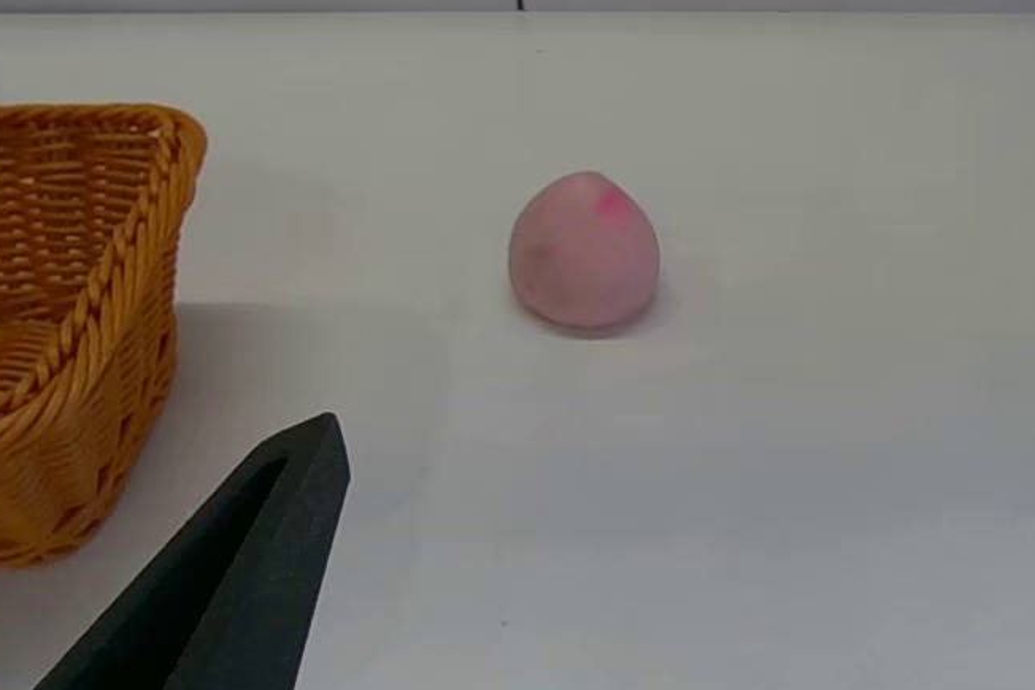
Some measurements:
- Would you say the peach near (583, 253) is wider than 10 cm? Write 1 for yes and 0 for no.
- 0
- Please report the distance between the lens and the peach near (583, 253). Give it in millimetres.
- 391 mm
